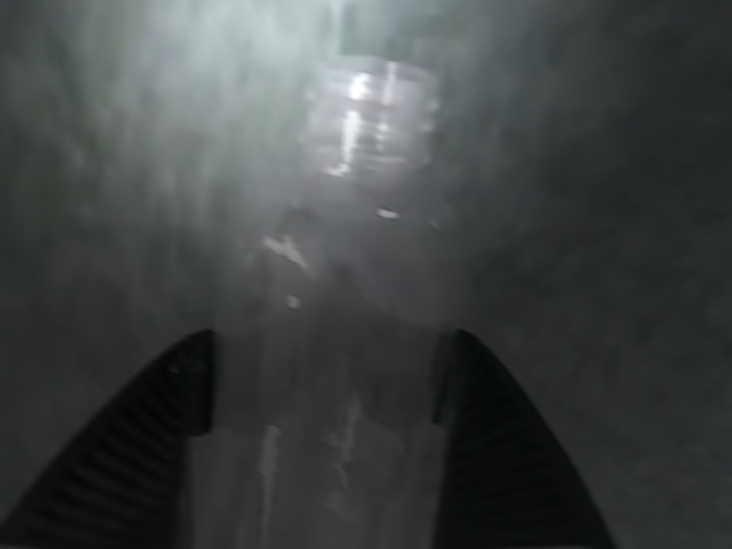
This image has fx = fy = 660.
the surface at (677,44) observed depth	108mm
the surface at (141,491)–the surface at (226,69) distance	72mm
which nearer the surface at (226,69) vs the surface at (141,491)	The surface at (141,491)
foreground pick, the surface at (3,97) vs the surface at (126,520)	The surface at (126,520)
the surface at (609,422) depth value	149mm
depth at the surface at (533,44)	110mm
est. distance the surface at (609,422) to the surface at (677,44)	80mm
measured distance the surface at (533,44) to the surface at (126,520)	95mm
